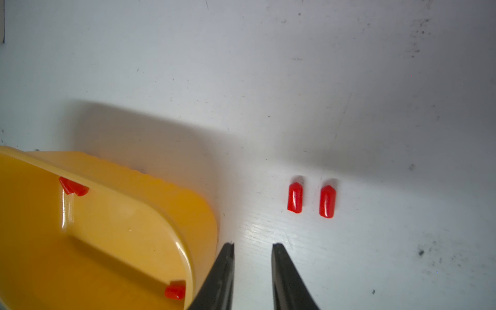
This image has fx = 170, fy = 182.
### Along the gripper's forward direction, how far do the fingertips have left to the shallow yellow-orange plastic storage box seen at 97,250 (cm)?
8.4 cm

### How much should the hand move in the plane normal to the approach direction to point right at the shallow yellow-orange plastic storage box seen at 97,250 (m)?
Left 0.196 m, then down 0.115 m

